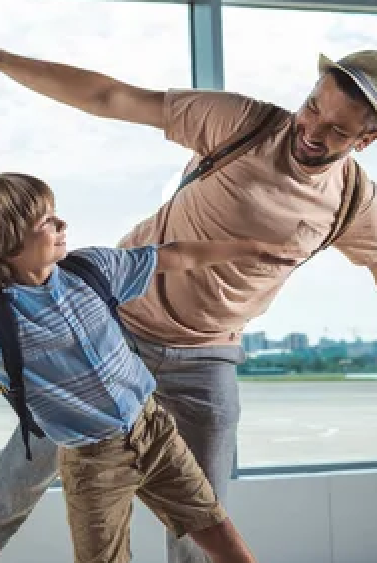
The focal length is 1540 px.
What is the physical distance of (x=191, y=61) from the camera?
18.0ft

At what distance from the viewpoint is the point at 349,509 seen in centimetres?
538

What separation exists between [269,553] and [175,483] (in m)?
2.30

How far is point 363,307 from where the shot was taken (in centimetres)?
576

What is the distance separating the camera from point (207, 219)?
10.3ft

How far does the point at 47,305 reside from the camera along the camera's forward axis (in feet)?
9.23

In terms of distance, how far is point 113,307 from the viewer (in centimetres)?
295

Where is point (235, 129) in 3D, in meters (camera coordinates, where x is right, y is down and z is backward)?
(0.10, -0.31, -3.11)

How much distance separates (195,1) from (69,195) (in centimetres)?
83

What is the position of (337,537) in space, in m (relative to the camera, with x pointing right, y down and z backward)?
(0.52, 0.89, -5.35)

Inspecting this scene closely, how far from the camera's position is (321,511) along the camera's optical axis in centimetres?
533

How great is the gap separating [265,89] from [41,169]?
899 millimetres

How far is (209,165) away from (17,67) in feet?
1.44

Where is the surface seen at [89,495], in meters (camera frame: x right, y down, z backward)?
(-0.19, 0.40, -2.90)

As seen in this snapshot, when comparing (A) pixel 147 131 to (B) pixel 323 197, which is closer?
(B) pixel 323 197

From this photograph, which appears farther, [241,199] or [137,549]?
[137,549]

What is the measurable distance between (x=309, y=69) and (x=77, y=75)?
267 centimetres

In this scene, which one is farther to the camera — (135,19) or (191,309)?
(135,19)

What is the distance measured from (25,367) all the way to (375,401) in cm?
310

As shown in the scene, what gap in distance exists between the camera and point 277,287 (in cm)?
330

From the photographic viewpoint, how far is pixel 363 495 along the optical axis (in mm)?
5412
